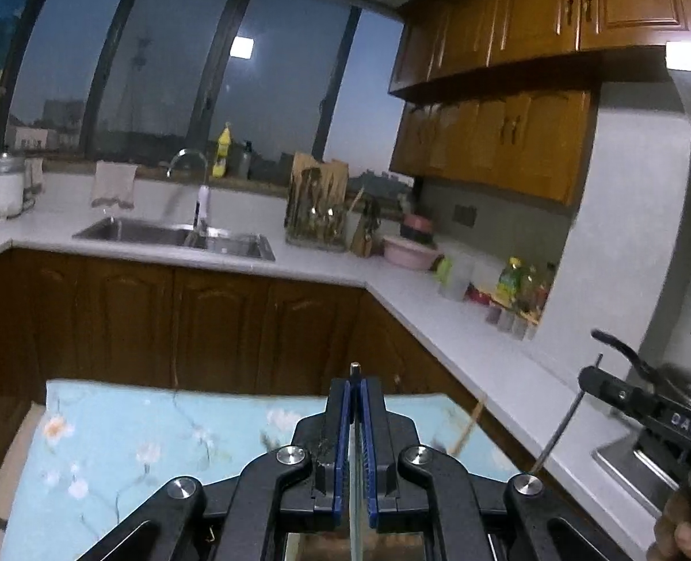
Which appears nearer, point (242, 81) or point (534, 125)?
point (534, 125)

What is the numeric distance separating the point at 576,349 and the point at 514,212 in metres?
0.76

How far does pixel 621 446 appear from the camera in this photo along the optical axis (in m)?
0.52

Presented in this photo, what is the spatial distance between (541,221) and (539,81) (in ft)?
1.79

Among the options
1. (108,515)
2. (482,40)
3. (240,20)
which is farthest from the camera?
(240,20)

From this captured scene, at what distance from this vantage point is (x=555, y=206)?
0.95m

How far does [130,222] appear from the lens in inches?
56.35

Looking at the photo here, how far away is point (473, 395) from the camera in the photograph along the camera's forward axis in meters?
0.73

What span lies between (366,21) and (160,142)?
4.394ft

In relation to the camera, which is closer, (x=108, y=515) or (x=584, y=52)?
(x=108, y=515)

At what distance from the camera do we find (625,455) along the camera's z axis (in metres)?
0.48

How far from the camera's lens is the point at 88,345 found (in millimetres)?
1087

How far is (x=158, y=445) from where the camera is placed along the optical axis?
418 mm

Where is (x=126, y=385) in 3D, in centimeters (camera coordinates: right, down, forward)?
(-88.5, 41.0, 118.8)

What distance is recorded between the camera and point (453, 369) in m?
0.81

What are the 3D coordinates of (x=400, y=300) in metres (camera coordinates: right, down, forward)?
(0.185, 0.069, 1.197)

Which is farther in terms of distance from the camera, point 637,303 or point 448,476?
point 637,303

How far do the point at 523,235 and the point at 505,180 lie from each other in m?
0.35

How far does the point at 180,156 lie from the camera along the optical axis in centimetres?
152.7

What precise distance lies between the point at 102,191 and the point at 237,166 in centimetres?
70.2

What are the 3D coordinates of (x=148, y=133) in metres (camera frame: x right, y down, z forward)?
(-1.022, -0.778, 1.533)

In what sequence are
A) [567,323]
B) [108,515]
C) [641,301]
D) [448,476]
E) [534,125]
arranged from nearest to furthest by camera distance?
[448,476], [108,515], [641,301], [567,323], [534,125]

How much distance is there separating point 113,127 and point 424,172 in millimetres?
1617
